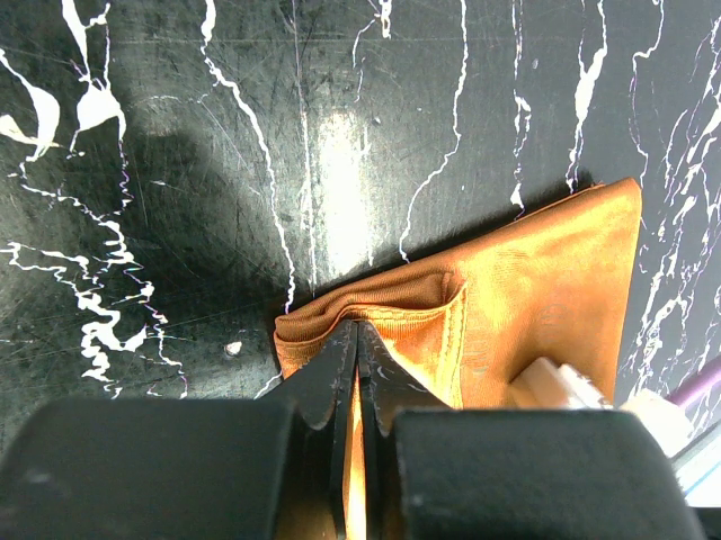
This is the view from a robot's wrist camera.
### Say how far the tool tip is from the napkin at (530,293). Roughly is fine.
8 cm

